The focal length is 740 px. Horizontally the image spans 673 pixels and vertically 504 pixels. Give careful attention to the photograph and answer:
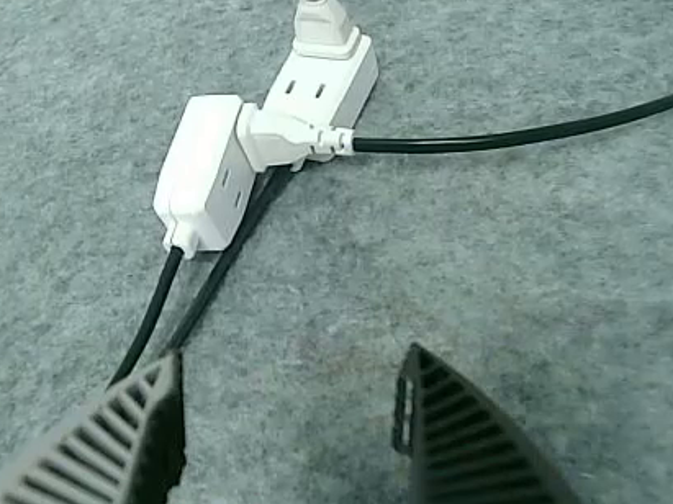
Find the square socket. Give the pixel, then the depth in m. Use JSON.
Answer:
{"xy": [320, 82], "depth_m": 0.268}

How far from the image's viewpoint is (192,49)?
0.334 m

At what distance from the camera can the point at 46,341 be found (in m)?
0.245

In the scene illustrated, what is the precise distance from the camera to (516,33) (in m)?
0.295

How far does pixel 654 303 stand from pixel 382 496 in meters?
0.092

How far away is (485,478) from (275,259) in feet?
0.519

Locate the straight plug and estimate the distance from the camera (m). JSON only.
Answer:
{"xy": [316, 15], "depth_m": 0.259}

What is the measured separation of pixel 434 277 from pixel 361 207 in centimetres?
4.0

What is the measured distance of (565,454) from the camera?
0.633 feet

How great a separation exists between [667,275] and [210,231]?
13.5 cm

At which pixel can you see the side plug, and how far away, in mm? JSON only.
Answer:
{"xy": [280, 138], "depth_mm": 245}

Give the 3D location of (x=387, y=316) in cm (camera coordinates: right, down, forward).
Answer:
(1.5, 2.0, 22.6)

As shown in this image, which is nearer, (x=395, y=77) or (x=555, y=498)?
(x=555, y=498)

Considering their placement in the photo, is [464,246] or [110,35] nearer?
[464,246]

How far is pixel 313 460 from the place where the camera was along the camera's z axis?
7.97 inches

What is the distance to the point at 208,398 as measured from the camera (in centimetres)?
22.0

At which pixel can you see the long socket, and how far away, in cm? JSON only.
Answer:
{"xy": [203, 172], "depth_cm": 23.6}

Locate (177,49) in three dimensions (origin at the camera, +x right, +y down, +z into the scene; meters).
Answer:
(-0.074, -0.094, 0.337)

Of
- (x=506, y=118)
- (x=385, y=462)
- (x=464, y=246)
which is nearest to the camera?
(x=385, y=462)

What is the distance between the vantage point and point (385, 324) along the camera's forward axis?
0.225m

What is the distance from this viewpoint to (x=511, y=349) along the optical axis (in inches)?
8.38
